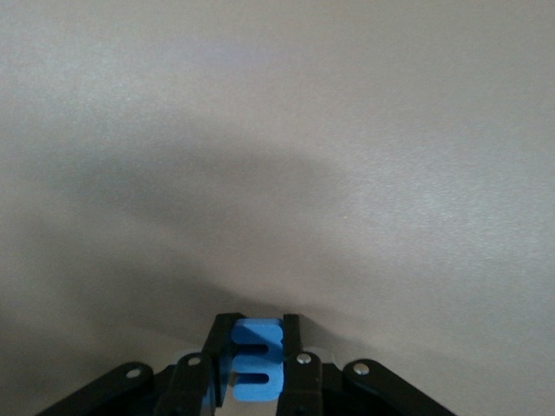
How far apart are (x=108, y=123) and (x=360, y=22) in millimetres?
124

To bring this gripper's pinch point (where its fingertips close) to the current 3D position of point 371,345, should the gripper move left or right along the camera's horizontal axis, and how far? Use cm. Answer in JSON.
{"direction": "right", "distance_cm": 5.4}

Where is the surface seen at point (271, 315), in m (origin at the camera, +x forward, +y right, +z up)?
(0.158, -0.004, -0.050)

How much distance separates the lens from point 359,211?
0.154m

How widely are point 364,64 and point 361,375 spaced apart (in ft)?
0.415

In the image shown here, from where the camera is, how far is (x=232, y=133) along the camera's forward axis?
15.4 centimetres

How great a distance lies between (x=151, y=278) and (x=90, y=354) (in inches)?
1.95

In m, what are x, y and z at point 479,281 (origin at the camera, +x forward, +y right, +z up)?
(0.153, 0.092, -0.033)

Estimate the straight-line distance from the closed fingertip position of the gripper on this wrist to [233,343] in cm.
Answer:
1.9

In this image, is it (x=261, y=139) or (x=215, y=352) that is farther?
(x=261, y=139)

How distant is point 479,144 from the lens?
15.0cm

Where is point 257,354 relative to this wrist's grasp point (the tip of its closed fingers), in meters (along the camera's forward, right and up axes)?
(-0.021, 0.002, -0.003)

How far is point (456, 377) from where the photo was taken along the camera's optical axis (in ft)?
0.511

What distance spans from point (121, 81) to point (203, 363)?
0.129 metres

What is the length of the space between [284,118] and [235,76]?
29 mm

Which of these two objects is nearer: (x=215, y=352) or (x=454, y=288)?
(x=215, y=352)

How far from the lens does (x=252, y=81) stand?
0.153 meters

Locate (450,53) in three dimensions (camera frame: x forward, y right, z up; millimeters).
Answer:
(148, 76, 69)

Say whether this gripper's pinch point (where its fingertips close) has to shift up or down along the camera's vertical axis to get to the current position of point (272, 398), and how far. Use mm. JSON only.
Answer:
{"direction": "down", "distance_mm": 23}

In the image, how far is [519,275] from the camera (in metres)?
0.152

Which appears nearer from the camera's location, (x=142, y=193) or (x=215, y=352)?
(x=215, y=352)

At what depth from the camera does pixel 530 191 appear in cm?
14.9

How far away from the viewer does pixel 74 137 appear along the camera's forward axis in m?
0.158

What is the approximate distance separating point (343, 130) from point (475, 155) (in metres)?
0.060

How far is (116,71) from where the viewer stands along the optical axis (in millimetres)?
155
